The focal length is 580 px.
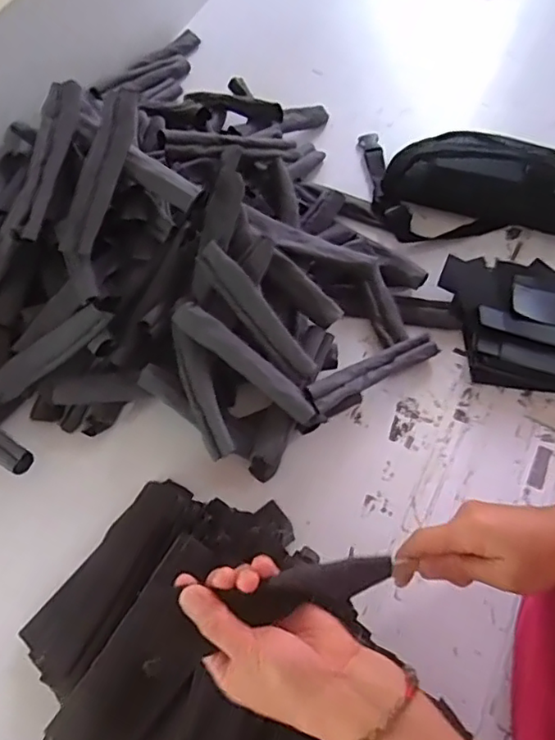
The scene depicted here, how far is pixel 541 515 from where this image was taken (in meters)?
0.45

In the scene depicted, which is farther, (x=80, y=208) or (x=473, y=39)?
(x=473, y=39)

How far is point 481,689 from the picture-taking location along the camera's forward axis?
608 mm

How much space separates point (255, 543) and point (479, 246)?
0.51m

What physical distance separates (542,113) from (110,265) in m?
0.82

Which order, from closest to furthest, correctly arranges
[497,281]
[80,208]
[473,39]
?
[80,208] < [497,281] < [473,39]

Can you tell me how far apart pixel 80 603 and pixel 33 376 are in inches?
9.90

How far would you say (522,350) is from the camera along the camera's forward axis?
0.70 metres

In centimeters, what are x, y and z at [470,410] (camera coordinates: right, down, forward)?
(23.6, 4.6, 72.5)

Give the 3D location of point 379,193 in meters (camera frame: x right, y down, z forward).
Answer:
(0.149, -0.260, 0.827)

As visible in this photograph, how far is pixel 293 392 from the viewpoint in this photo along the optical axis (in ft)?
2.13

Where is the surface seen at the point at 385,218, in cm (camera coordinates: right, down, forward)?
(15.5, -22.1, 81.8)

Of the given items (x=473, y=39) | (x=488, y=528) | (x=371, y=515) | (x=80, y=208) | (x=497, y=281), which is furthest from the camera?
(x=473, y=39)

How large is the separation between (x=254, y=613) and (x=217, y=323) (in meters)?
0.32

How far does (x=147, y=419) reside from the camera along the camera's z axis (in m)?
0.69

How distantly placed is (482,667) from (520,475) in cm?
20.4

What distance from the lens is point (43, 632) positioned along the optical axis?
0.59 metres

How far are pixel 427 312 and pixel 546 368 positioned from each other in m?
0.15

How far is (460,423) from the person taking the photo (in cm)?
71.7

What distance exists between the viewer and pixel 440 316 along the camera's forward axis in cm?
76.0

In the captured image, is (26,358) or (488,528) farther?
(26,358)

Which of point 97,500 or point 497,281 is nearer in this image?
point 97,500

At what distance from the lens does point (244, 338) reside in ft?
2.15
